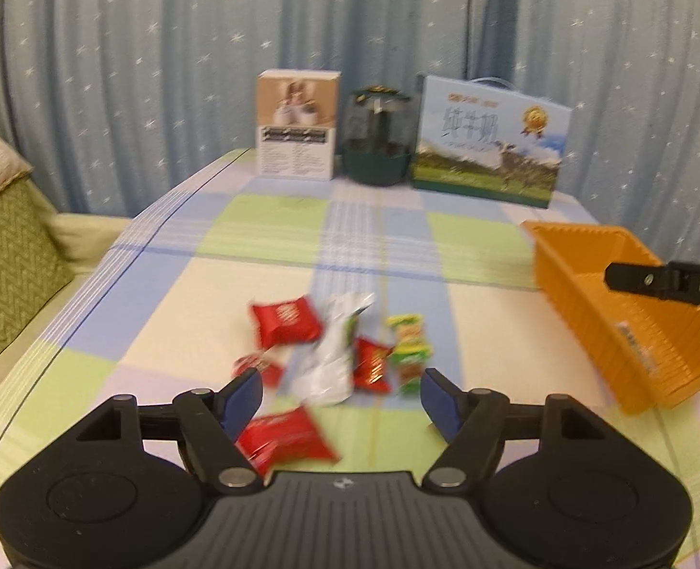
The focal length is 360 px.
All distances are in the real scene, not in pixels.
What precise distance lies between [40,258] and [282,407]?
3.131 feet

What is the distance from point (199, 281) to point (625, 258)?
566 mm

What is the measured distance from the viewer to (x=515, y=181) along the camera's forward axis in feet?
1.930

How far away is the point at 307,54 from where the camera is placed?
26.47 inches

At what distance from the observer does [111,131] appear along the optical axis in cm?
82.0

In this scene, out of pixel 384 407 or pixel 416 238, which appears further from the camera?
pixel 416 238

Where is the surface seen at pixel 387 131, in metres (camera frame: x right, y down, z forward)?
(0.064, -0.259, 0.568)

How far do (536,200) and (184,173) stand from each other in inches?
33.80

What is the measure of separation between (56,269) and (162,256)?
72.7 cm

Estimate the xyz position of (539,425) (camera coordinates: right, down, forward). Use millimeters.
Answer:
(52, 38, 83)

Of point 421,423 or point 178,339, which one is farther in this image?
point 178,339

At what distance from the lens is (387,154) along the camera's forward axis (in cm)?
58.7

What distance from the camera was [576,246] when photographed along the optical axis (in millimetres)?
408

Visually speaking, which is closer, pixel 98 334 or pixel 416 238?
pixel 98 334

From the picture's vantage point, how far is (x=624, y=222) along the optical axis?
0.826 meters

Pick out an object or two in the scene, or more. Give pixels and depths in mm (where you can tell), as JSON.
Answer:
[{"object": "checked tablecloth", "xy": [256, 233], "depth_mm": 452}, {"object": "white pouch", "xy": [335, 353], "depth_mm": 272}, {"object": "starred blue curtain", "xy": [160, 55], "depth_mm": 657}, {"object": "white carton", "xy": [297, 125], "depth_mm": 562}, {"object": "green cushion", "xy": [6, 262]}, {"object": "blue milk box", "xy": [489, 142], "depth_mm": 554}]

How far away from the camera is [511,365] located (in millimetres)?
302

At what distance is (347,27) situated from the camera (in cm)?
64.8
